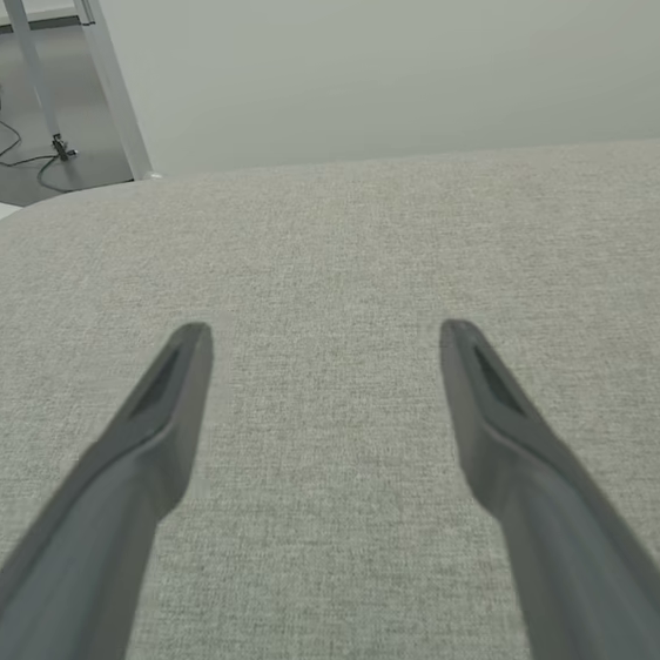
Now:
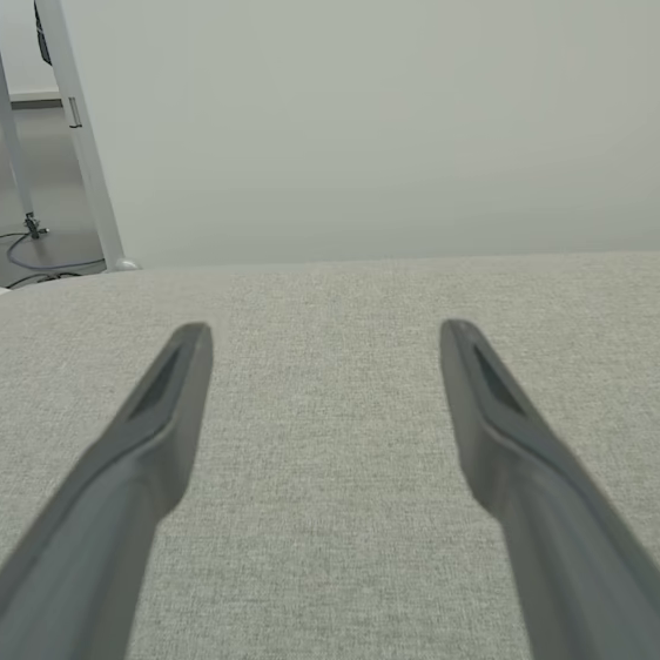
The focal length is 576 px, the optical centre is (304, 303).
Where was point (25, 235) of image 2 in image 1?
[54, 157]
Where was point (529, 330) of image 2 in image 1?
[626, 222]
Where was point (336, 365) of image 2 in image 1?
[395, 269]
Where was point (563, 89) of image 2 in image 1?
out of view
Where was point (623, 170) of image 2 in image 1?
out of view
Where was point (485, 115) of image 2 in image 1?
out of view
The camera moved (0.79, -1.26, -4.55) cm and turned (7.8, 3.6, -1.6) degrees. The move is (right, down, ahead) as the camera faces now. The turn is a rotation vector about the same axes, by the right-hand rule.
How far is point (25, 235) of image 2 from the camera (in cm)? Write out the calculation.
In image 1: (54, 157)
Lens distortion: small
With the camera's turn undone = (54, 157) rotated by (-7.8, -3.6, 1.6) degrees = (20, 228)
Shift in y = 228 - 235 = -7 px, too small to triangulate
Depth by eye: about 145.5 cm
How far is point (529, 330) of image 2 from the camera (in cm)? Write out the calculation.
In image 1: (626, 222)
Lens distortion: small
With the camera's turn undone = (626, 222) rotated by (-7.8, -3.6, 1.6) degrees = (579, 310)
Shift in x = 579 - 529 = 50 px
Pixels from centre = 579 - 304 = 275 px
Depth = (focal length * move right - pixels from centre * move ahead) / shift = (576 * 0.79 - 275 * (-4.55)) / 50 = (455.04 - (-1251.25)) / 50 = 1706.29 / 50 = 34.1 cm
